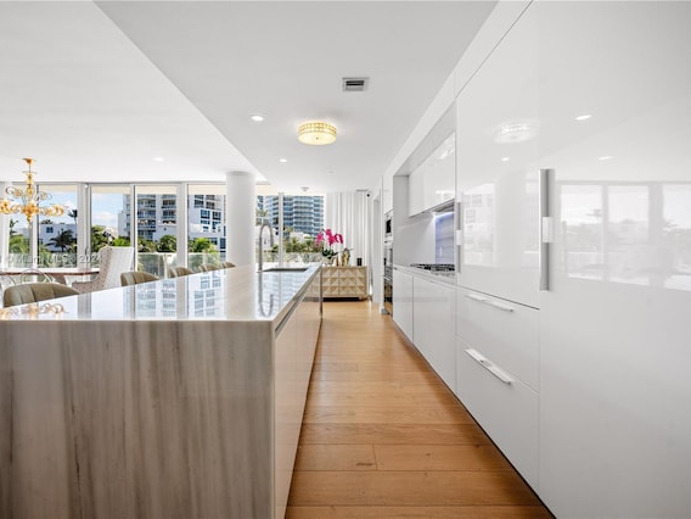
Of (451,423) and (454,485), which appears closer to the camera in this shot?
(454,485)

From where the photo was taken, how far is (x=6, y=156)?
5605 millimetres

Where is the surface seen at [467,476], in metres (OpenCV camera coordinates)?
(0.54, 0.96, 1.57)

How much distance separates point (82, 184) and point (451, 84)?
859 cm

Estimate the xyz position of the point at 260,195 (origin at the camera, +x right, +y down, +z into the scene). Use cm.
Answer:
(-201, -151, 823)

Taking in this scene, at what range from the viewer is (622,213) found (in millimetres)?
972

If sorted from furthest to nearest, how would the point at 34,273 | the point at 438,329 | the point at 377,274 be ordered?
the point at 377,274
the point at 34,273
the point at 438,329

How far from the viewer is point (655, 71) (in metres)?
0.87

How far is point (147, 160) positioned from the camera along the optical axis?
6.03 m

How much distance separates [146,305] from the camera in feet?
3.37

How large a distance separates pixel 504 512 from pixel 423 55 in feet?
8.19

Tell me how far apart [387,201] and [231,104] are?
2.81 metres

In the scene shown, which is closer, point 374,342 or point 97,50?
point 97,50

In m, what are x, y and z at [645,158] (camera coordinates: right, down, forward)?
(0.75, -0.25, 0.90)

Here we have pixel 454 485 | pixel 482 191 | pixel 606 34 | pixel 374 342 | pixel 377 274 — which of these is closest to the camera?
pixel 606 34

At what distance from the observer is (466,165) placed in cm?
213

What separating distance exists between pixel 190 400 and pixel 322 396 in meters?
1.66

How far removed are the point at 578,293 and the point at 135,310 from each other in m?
1.34

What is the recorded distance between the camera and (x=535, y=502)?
4.71ft

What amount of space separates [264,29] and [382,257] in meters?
4.23

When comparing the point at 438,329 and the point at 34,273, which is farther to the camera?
the point at 34,273

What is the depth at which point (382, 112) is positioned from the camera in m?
3.29

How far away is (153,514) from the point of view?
861mm
